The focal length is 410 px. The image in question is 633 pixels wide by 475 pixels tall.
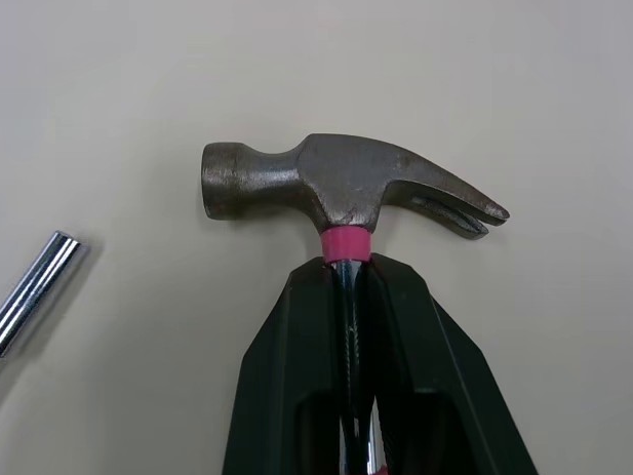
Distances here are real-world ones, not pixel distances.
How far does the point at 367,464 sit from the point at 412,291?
3.4 centimetres

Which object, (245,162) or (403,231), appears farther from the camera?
(403,231)

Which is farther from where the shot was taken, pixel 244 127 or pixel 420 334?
pixel 244 127

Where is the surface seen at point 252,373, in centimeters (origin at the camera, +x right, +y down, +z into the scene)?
(-1.0, 2.2, 6.4)

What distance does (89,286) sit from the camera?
0.110m

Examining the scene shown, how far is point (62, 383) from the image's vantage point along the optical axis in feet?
0.332

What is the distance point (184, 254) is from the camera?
0.114 meters

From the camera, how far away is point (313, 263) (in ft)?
0.307

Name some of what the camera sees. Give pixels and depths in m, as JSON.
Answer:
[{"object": "hammer", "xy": [348, 188], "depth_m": 0.096}]

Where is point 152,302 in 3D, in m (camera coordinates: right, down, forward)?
(-0.045, 0.017, 0.109)

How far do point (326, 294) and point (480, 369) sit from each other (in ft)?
0.095

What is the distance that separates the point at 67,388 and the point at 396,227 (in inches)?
3.81

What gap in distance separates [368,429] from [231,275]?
0.055 metres

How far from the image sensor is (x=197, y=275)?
4.40 inches

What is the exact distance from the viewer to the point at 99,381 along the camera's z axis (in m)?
0.101

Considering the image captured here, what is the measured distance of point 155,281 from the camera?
11.1cm

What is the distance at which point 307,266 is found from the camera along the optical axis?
9.2cm

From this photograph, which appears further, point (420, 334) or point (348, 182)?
point (348, 182)
